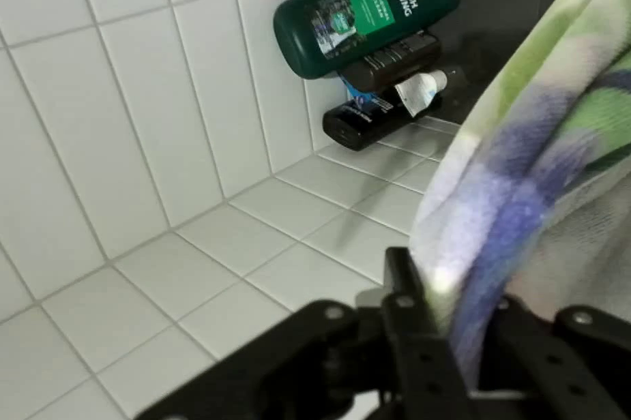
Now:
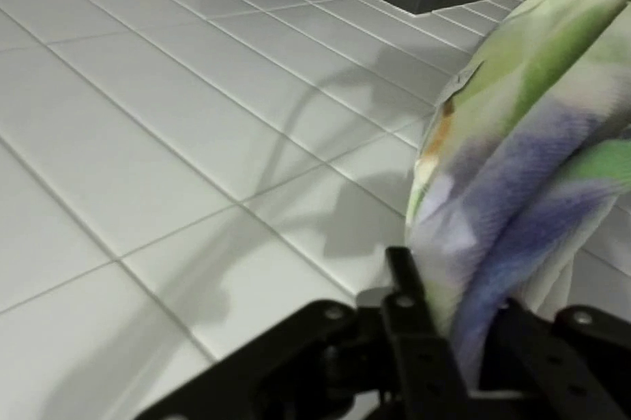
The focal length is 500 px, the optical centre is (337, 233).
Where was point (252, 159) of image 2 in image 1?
hidden
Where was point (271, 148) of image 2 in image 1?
hidden
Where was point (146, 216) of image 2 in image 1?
out of view
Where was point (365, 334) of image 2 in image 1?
on the gripper
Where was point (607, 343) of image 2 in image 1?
on the gripper
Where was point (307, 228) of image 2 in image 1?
hidden
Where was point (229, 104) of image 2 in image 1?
hidden
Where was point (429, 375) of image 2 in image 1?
on the gripper
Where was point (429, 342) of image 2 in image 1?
on the gripper
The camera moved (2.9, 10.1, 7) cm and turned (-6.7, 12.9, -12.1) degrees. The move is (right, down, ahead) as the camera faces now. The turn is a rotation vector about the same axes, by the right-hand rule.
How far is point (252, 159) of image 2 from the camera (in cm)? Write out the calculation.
In image 1: hidden, so can't triangulate
Depth ≈ 34.8 cm
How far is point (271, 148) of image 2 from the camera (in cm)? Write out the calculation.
In image 1: hidden, so can't triangulate
Depth ≈ 36.3 cm
